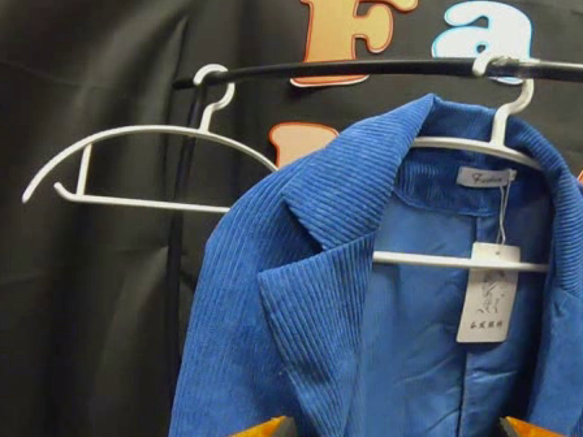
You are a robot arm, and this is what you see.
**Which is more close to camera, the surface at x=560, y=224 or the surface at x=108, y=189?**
surface at x=560, y=224

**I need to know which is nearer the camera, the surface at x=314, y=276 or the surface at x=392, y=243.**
surface at x=314, y=276

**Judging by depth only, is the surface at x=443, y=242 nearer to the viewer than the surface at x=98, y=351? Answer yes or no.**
Yes

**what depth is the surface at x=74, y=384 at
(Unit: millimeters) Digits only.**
735

